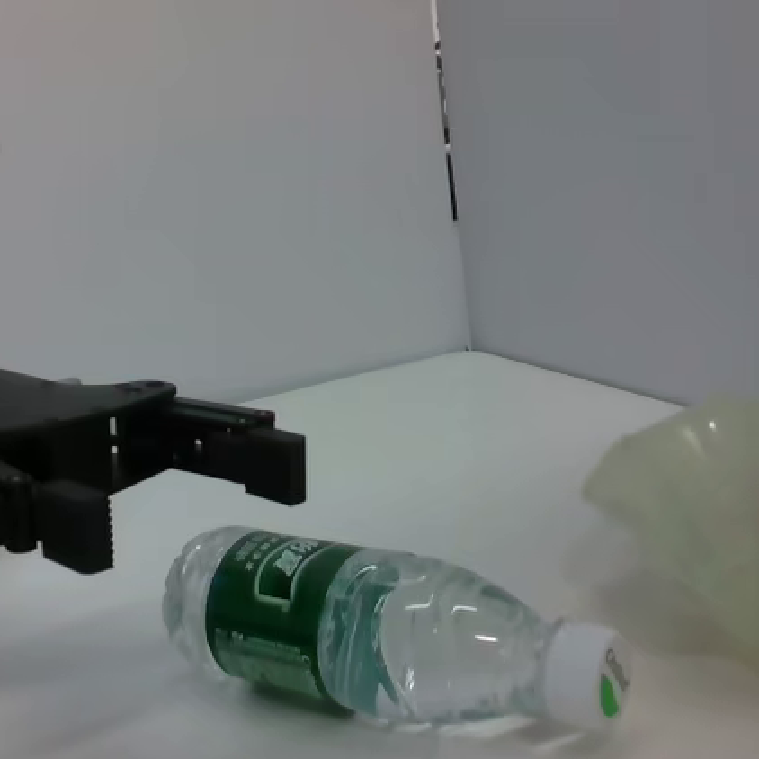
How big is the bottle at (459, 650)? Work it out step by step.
True span ≈ 17.8 cm
Edges: (168, 586), (628, 688)
Span in the image = √((628 − 168)² + (688 − 586)²) = 471 px
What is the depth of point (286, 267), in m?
0.859
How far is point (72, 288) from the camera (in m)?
0.809
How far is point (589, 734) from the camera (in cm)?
37.6
